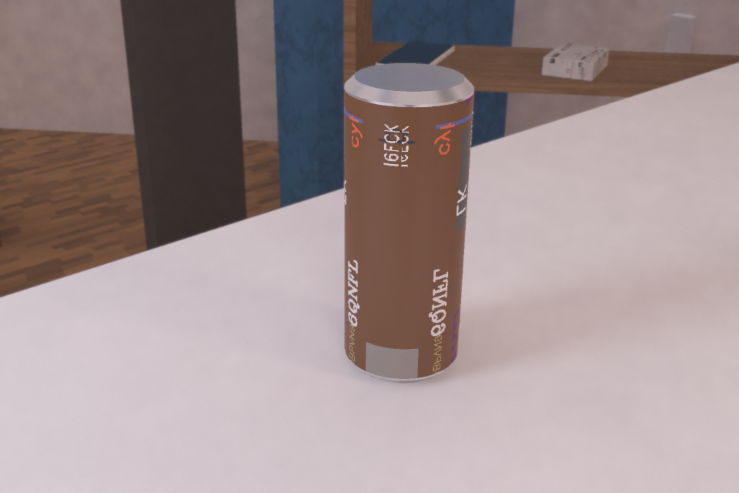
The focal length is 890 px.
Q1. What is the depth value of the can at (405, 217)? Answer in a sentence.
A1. It's about 0.362 meters away.

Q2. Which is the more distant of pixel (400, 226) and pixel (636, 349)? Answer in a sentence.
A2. Pixel (636, 349) is the farther one.

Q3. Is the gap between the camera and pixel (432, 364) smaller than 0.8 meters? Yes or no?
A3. Yes

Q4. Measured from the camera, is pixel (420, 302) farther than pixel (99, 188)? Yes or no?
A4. No

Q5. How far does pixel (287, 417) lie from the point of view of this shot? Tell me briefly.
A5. Estimated at 0.377 meters.

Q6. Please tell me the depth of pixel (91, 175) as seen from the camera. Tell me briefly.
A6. 2.609 meters.

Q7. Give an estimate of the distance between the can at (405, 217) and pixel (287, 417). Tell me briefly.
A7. Around 0.098 meters.

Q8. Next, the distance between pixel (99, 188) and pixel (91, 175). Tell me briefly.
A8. roughly 0.114 meters

